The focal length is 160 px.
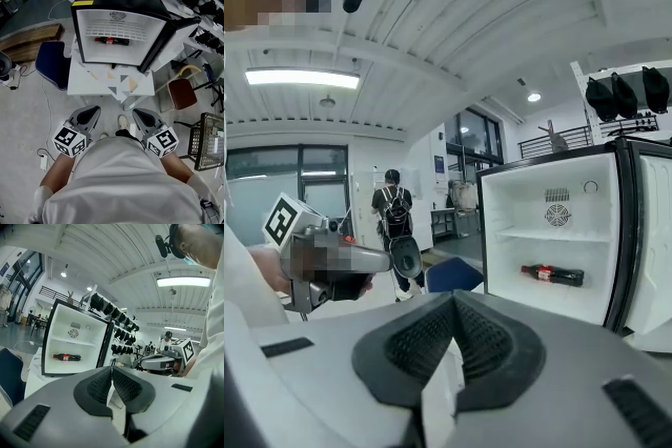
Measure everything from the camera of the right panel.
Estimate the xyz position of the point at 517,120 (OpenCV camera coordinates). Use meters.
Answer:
(2.739, -4.107, 5.312)

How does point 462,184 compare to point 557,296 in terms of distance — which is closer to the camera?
point 557,296

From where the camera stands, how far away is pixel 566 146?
85.6 cm

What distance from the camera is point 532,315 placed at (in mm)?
69

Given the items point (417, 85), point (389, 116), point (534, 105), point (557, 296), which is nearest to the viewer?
point (557, 296)

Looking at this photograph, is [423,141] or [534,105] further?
[534,105]

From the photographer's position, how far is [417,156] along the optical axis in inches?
133.34

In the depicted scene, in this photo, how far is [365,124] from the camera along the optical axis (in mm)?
2537

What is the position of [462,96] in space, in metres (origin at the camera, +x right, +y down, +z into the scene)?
(0.201, -1.739, 1.796)

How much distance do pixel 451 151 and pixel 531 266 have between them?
169.01 inches

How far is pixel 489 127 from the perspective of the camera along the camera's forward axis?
16.951 feet

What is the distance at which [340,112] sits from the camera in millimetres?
1959

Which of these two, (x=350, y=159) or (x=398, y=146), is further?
(x=398, y=146)

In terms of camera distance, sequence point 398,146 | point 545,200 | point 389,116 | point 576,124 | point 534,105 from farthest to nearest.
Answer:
point 534,105
point 576,124
point 398,146
point 389,116
point 545,200

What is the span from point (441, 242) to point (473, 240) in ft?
2.34

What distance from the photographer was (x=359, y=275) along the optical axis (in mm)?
205

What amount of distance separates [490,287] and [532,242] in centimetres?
24.8

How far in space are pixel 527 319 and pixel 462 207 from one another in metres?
3.92

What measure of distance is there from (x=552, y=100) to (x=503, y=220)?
20.015ft

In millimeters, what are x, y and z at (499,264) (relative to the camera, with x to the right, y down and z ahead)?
(193, 152, 570)

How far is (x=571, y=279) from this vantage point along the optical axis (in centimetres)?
44.8

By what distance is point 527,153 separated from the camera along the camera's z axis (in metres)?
5.38

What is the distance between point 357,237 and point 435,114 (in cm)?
244.4
